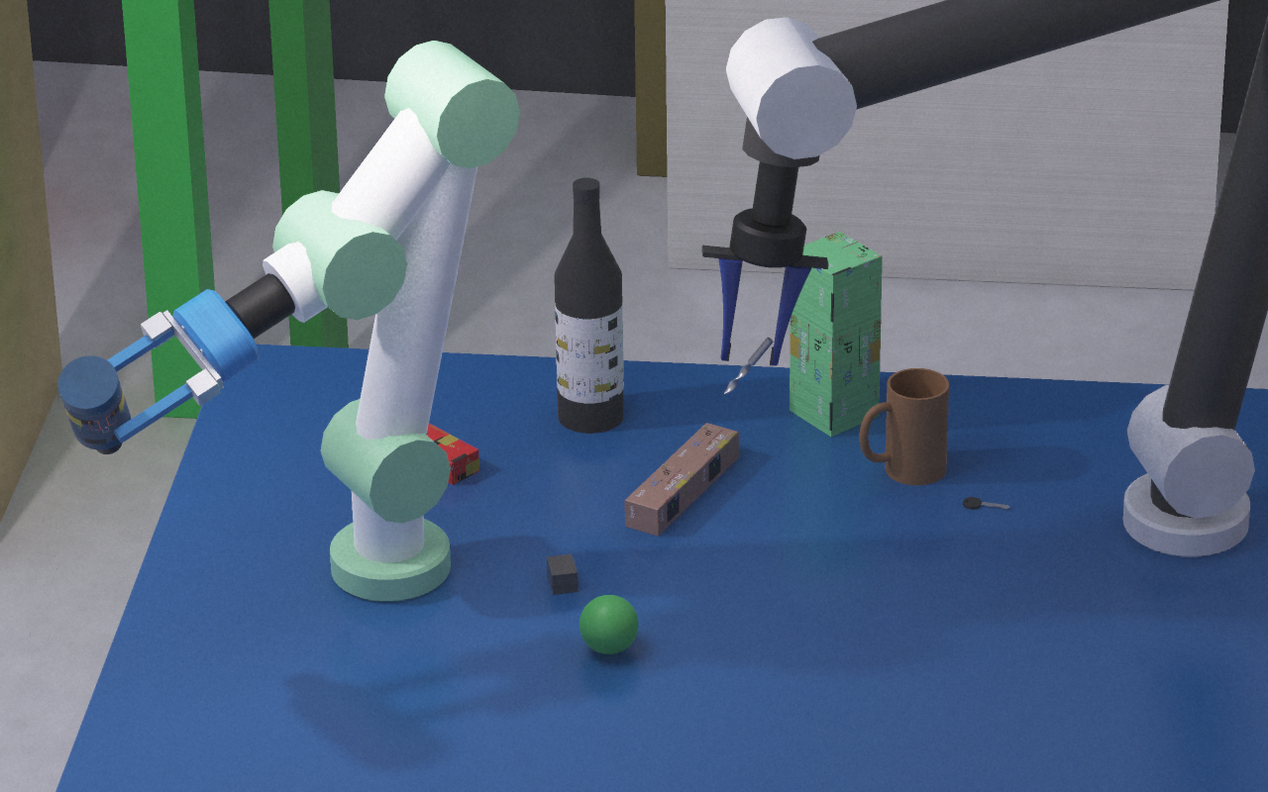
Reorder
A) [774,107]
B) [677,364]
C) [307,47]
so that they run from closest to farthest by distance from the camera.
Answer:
[774,107]
[677,364]
[307,47]

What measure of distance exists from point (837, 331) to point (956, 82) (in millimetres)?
1877

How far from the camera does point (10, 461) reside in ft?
20.305

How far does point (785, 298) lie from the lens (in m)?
4.345

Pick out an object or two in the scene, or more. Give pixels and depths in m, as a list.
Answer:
- key (978, 504): 4.670 m
- bottle (93, 402): 4.202 m

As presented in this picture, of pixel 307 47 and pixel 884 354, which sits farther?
pixel 884 354

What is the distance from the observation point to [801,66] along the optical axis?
4.186 m

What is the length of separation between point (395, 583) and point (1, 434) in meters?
1.756

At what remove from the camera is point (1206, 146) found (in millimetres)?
6555

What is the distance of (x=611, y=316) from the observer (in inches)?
186.93

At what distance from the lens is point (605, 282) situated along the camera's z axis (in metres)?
4.724

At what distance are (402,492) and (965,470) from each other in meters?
0.671

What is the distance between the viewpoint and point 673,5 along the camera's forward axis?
6530 mm

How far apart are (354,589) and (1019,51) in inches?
36.32

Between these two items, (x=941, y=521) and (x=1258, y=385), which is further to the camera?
(x=1258, y=385)

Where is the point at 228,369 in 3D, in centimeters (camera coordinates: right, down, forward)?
(-40.9, -2.6, 427.6)

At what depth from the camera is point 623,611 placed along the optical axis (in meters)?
4.405

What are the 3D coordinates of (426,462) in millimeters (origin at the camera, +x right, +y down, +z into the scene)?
(-219, 70, 4466)
